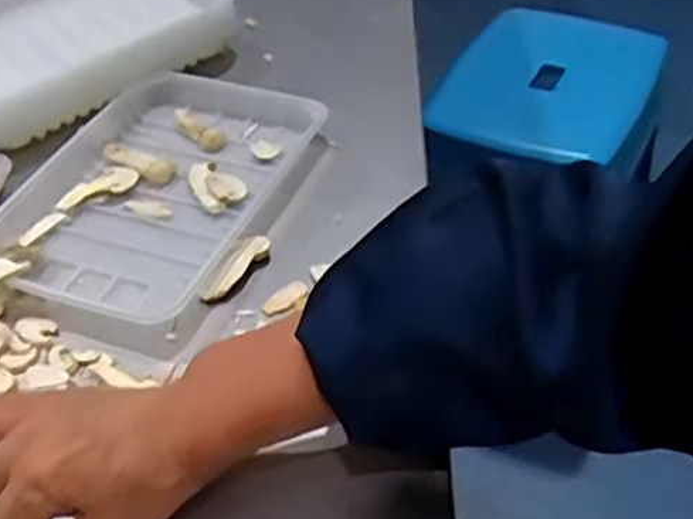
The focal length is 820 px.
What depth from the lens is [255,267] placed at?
52.8 cm

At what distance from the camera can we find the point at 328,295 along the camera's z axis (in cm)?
35.9

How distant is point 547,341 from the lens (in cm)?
32.2

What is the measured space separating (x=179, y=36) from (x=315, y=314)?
1.351 feet

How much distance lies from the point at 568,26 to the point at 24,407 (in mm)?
1013

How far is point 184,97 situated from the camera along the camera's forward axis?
0.648m

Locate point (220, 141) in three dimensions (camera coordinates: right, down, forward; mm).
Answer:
(-92, -86, 606)

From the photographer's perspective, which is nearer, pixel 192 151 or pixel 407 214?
pixel 407 214

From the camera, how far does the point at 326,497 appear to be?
1.338ft

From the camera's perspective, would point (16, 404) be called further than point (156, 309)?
No

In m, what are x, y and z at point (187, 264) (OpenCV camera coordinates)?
(-0.101, 0.003, 0.527)

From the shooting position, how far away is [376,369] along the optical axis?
1.136 feet

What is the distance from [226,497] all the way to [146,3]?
18.04 inches

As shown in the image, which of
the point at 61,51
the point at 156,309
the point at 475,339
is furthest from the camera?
the point at 61,51

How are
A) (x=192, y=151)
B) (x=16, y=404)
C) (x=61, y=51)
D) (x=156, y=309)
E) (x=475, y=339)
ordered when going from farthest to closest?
1. (x=61, y=51)
2. (x=192, y=151)
3. (x=156, y=309)
4. (x=16, y=404)
5. (x=475, y=339)

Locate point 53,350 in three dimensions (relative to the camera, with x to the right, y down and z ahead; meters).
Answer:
(-0.171, 0.054, 0.484)

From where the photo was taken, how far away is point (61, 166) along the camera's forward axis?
0.591m

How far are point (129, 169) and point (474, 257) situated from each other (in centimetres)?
33.5

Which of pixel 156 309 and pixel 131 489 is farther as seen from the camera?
pixel 156 309

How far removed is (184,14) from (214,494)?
1.431 feet

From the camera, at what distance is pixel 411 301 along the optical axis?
342 mm

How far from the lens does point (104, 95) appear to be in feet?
2.180
